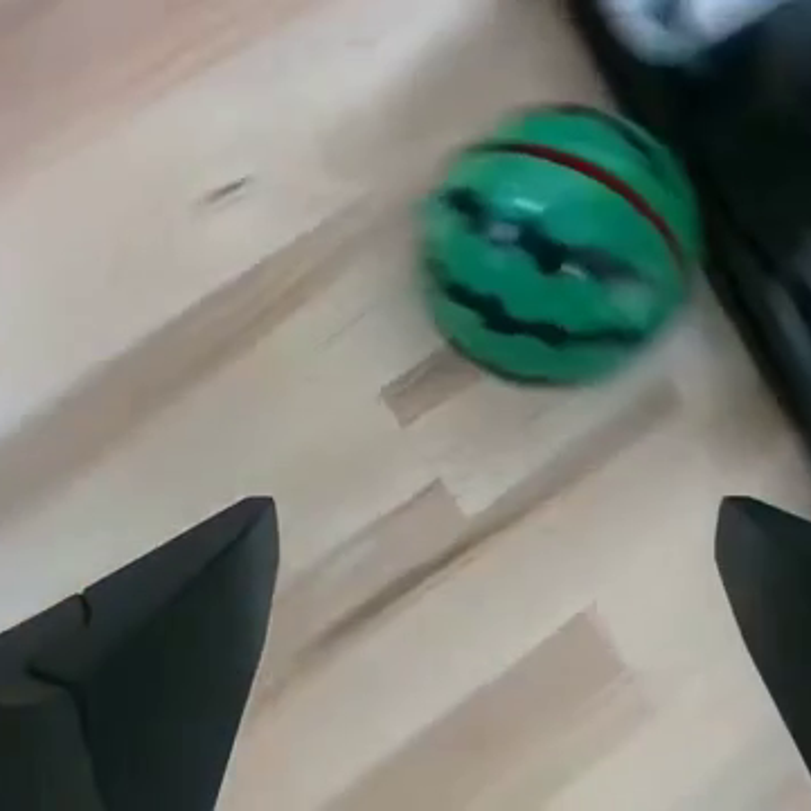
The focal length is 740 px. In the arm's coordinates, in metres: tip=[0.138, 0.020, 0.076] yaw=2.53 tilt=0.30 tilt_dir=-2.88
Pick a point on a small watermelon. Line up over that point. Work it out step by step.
Small watermelon: at (555, 244)
Spot straight below the gripper: (422, 426)
Offset right in the image ≈ 0.016 m
Offset up in the image ≈ 0.044 m
Image right, in the arm's axes = (cos(yaw), sin(yaw)) = (cos(2.53), sin(2.53)) = (-0.819, 0.574)
Image up, in the arm's axes = (-sin(yaw), cos(yaw)) = (-0.574, -0.819)
Move = offset right * image right + offset up * image up = 0.016 * (-0.819, 0.574) + 0.044 * (-0.574, -0.819) = (-0.038, -0.027) m
New position = tip + move = (0.138, 0.020) + (-0.038, -0.027) = (0.100, -0.007) m
Length of the move = sqrt((-0.038)^2 + (-0.027)^2) = 0.047 m
Already lined up (within 0.02 m)? 0.047 >= 0.02, so no
